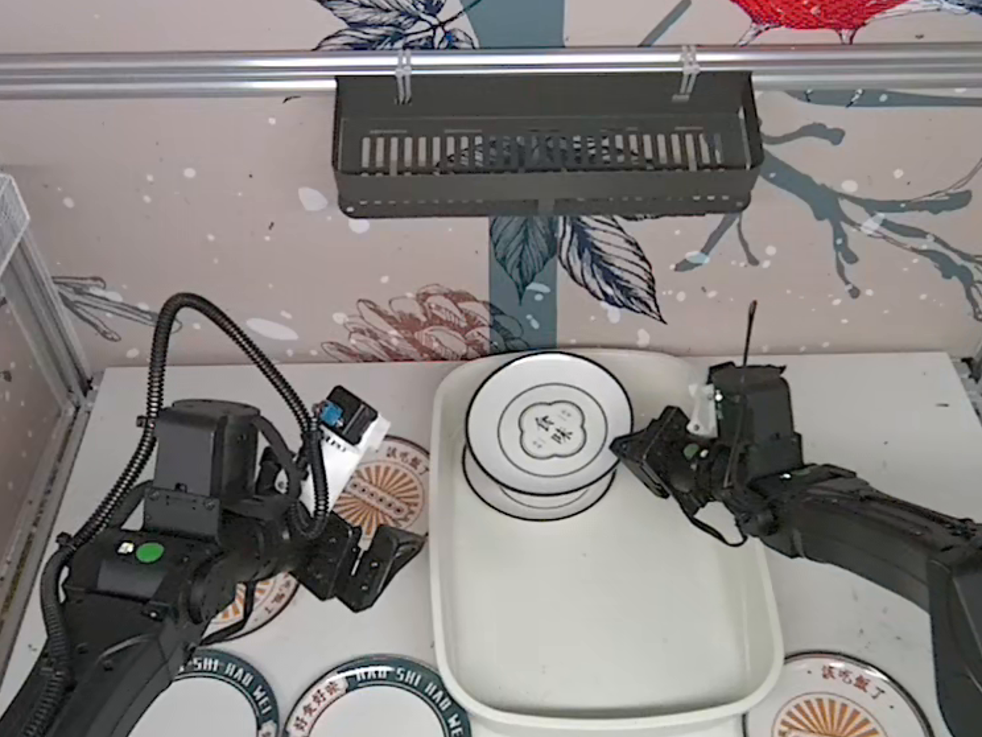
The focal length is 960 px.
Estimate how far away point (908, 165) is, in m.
1.060
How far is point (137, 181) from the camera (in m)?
1.070
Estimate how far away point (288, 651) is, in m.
0.984
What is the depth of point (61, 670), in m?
0.499
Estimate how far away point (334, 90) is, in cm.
91.5
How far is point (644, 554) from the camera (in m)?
1.043
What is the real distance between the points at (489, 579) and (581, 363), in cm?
25.7
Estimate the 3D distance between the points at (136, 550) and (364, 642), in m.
0.453
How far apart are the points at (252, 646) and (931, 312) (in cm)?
91.5
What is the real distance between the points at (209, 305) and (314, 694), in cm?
44.2
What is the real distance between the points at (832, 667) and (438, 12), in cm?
75.4
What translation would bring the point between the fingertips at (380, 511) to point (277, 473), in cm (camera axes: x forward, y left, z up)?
-7.5, 7.0, 3.3
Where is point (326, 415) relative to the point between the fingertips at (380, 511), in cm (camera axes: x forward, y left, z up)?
-12.7, 2.4, 7.5
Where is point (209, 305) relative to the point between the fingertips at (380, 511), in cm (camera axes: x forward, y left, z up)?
-14.9, 10.0, 14.8
